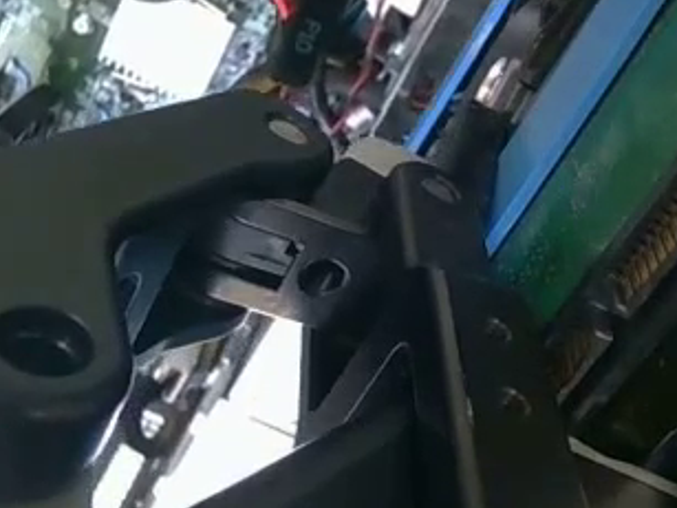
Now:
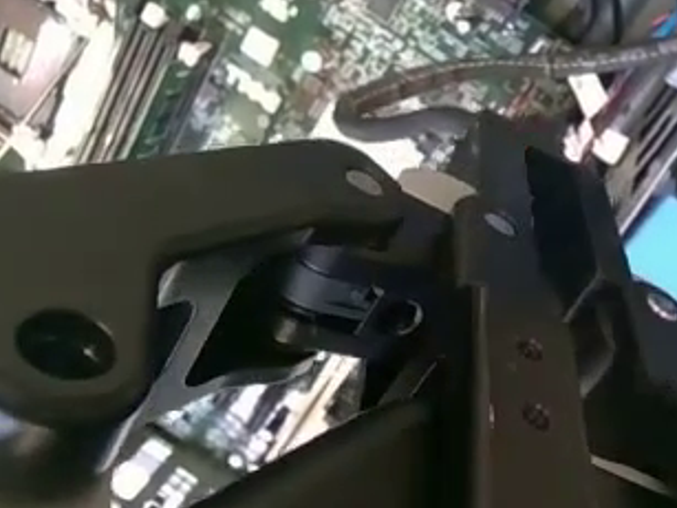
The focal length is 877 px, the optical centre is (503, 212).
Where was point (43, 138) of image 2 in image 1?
out of view
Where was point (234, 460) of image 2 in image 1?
hidden
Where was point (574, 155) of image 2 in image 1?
[374, 9]
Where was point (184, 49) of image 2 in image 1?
out of view
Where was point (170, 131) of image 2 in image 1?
out of view
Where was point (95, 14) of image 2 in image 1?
out of view
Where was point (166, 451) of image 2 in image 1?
hidden
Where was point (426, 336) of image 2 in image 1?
on the gripper
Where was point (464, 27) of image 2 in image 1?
out of view
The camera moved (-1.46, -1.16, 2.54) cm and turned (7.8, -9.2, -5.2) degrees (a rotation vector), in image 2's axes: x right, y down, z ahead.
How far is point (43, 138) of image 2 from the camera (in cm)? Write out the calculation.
Match in image 1: out of view, so can't triangulate
Depth: about 39.4 cm
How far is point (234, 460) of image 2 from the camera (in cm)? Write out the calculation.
Match in image 1: hidden, so can't triangulate
Depth: about 43.9 cm
